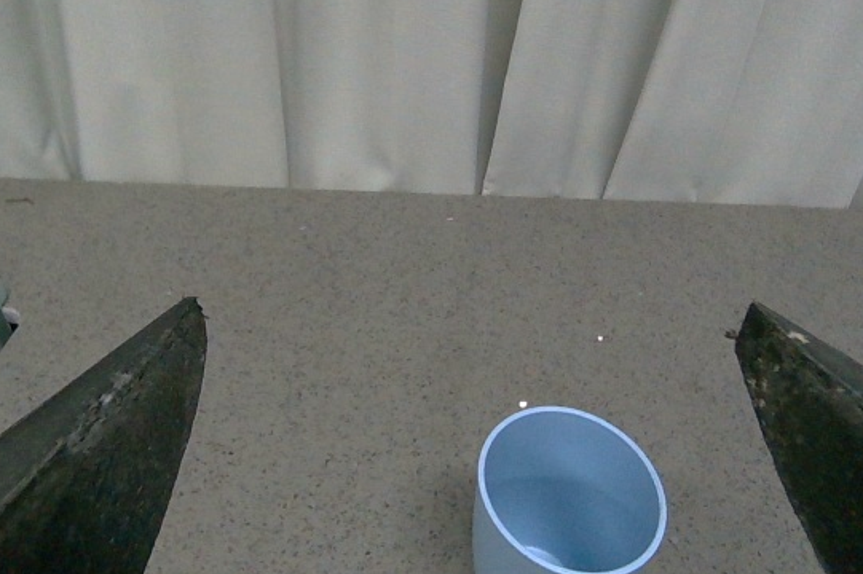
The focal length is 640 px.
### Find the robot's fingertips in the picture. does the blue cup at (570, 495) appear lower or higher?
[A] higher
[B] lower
[B] lower

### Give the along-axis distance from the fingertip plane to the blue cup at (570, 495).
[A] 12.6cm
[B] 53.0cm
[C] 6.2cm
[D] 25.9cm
[A] 12.6cm

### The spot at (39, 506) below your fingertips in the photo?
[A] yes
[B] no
[A] yes

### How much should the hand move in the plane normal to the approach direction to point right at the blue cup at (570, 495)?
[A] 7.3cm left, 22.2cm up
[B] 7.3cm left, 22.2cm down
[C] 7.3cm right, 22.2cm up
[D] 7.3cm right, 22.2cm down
[D] 7.3cm right, 22.2cm down

